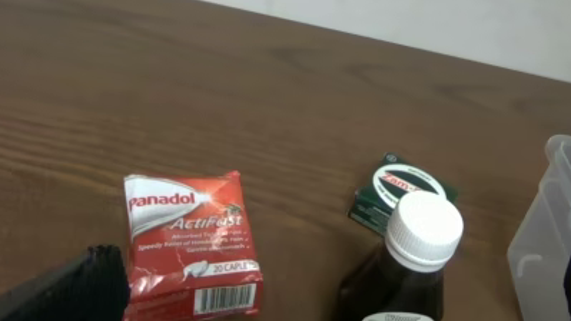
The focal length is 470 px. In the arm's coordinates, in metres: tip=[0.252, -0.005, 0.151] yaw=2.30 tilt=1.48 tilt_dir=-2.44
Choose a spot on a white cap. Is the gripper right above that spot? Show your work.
White cap: at (425, 227)
Spot straight below the gripper: below the picture
Error right in the picture ~ 0.053 m
Error up in the picture ~ 0.073 m
Picture right, in the arm's axes = (cos(yaw), sin(yaw)) = (cos(2.30), sin(2.30)) = (-0.666, 0.746)
Picture up, in the arm's axes = (-sin(yaw), cos(yaw)) = (-0.746, -0.666)
Move = error right * picture right + error up * picture up = 0.053 * (-0.666, 0.746) + 0.073 * (-0.746, -0.666) = (-0.090, -0.009) m
Goal = tip + move = (0.252, -0.005) + (-0.090, -0.009) = (0.162, -0.014) m
Length of the move = sqrt((-0.090)**2 + (-0.009)**2) = 0.090 m
Lined up (within 0.02 m)? 0.090 >= 0.02, so no
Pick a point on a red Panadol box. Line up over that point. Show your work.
Red Panadol box: at (191, 244)
Spot straight below the gripper: below the picture
Error right in the picture ~ -0.046 m
Error up in the picture ~ 0.106 m
Picture right, in the arm's axes = (cos(yaw), sin(yaw)) = (cos(2.30), sin(2.30)) = (-0.666, 0.746)
Picture up, in the arm's axes = (-sin(yaw), cos(yaw)) = (-0.746, -0.666)
Move = error right * picture right + error up * picture up = -0.046 * (-0.666, 0.746) + 0.106 * (-0.746, -0.666) = (-0.048, -0.105) m
Goal = tip + move = (0.252, -0.005) + (-0.048, -0.105) = (0.204, -0.110) m
Length of the move = sqrt((-0.048)**2 + (-0.105)**2) = 0.115 m
Lined up before moving (within 0.02 m)? 0.115 >= 0.02, so no
